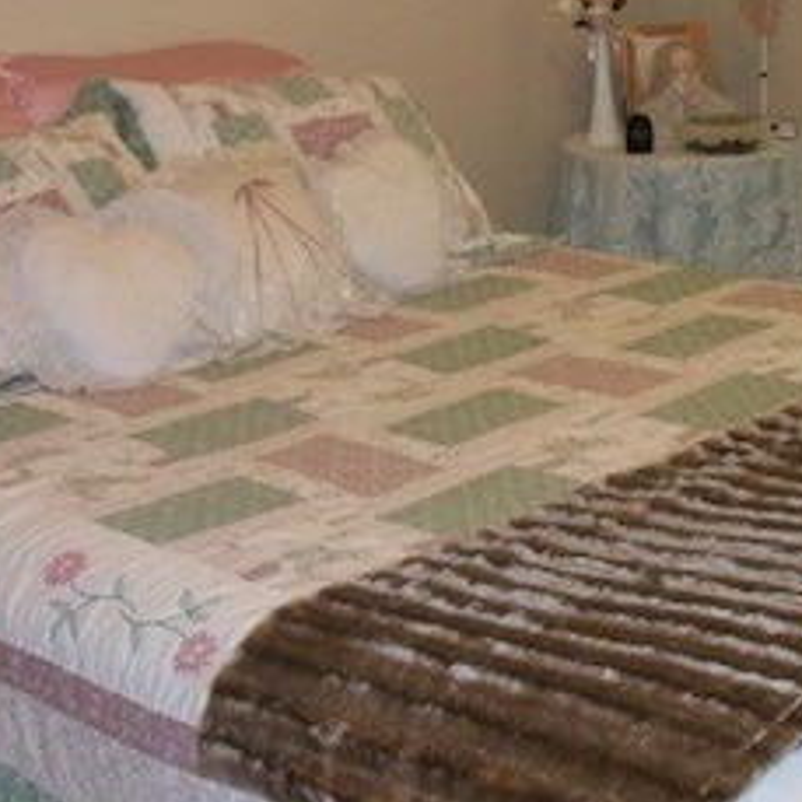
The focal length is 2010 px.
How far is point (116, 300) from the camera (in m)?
2.902
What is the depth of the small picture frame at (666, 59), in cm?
429.7
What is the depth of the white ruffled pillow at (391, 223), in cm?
330.5
